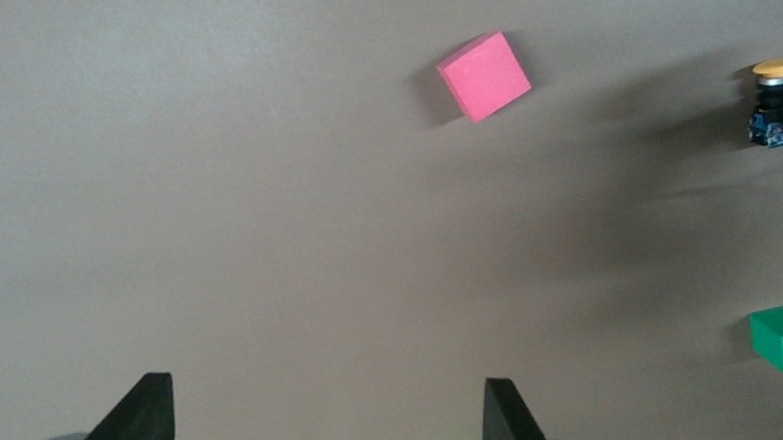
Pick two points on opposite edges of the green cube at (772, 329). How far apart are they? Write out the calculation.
Real size: about 6.1 cm
Edges: (772, 308), (772, 363)
Size in the image = 363 - 308 = 55 px
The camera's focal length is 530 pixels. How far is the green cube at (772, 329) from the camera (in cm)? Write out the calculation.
Depth = focal length * real size / size in the image = 530 * 6.1 / 55 = 58.8 cm
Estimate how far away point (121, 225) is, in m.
0.596
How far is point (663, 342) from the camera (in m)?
0.619
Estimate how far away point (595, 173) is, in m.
0.561
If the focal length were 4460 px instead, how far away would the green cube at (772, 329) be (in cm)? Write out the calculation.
Depth = focal length * real size / size in the image = 4460 * 6.1 / 55 = 494.7 cm
